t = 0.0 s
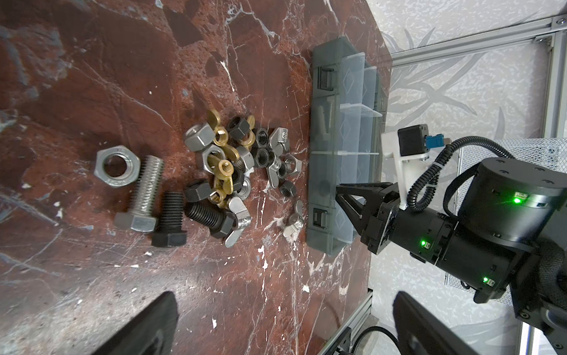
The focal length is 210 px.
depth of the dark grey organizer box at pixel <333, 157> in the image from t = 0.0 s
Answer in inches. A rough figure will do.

around 12 inches

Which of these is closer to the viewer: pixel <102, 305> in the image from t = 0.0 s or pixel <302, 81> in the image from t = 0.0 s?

pixel <102, 305> in the image from t = 0.0 s

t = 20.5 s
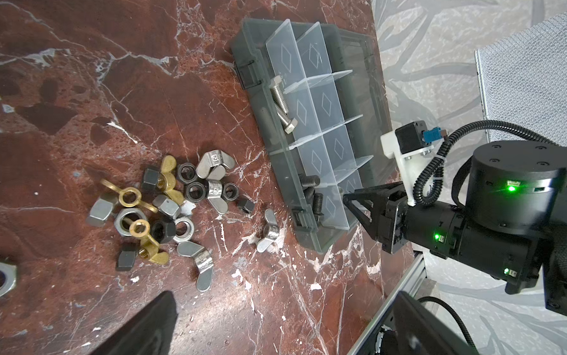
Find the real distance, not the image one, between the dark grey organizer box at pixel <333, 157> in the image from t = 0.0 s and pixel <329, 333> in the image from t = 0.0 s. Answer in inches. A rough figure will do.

around 15 inches

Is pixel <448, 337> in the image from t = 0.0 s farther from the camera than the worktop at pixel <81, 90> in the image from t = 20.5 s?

no

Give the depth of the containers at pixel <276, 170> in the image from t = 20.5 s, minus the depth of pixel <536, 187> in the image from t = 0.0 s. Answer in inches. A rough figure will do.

6 inches

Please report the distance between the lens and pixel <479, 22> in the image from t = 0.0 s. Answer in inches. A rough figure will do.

around 22 inches

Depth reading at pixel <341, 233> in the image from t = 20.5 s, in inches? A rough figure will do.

around 13 inches

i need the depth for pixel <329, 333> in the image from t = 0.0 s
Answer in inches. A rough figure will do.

around 18 inches

